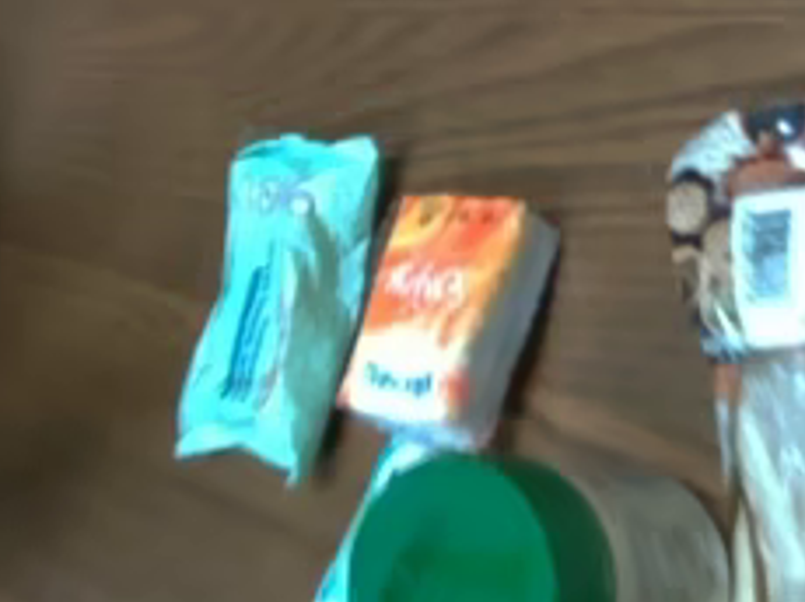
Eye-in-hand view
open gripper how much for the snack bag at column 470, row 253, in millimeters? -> 50 millimeters
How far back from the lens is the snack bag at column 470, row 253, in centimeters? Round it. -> 34 centimeters
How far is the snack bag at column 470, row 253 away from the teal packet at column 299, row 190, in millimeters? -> 96 millimeters
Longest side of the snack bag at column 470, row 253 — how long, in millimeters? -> 76 millimeters
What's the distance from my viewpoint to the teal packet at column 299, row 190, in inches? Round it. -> 16 inches
